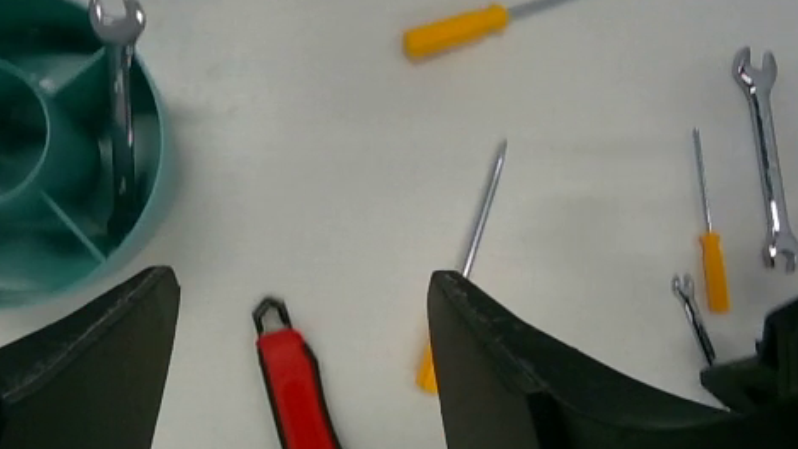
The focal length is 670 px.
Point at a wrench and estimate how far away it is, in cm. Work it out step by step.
Location: (758, 80)
Opposite edges: (755, 67), (781, 262)
Span in the image = √((781 - 755)² + (262 - 67)²) = 197 px
True span ≈ 13.0 cm
Depth = focal length × true span / span in the image = 670 × 13.0 / 197 = 44.2 cm
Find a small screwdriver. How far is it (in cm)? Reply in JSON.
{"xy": [424, 41], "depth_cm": 39.7}
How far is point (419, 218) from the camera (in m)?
0.405
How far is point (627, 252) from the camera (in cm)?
41.9
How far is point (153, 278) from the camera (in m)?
0.136
